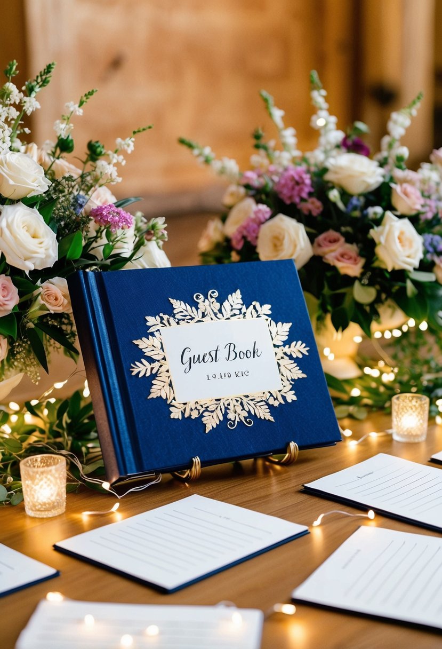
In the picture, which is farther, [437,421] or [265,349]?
[437,421]

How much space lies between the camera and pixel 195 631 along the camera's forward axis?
659 millimetres

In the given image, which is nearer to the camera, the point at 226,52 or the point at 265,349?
the point at 265,349

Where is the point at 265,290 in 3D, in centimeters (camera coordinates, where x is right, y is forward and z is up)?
(7, 116, 6)

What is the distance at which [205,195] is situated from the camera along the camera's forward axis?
2580 millimetres

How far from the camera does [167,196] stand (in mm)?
2424

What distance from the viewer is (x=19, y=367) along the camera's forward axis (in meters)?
1.08

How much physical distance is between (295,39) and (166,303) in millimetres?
2175

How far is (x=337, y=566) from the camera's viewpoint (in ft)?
2.60

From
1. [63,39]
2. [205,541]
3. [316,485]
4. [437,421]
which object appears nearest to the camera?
[205,541]

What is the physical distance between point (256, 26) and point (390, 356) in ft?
5.33

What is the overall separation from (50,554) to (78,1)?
182cm

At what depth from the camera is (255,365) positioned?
3.64 feet

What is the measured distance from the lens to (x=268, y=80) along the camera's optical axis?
2811 mm

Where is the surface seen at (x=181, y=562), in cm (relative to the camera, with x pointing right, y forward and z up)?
(-4, 80, -26)

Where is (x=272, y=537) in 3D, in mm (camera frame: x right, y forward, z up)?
(62, 863, -257)

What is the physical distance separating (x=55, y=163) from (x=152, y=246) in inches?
8.2

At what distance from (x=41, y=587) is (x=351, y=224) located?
0.93 m

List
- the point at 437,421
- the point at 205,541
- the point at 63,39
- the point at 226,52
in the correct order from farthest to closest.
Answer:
the point at 226,52, the point at 63,39, the point at 437,421, the point at 205,541

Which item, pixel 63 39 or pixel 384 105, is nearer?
pixel 63 39

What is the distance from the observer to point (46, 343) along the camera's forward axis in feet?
3.70

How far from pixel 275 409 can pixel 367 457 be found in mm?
199

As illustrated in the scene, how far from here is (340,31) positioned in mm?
2984
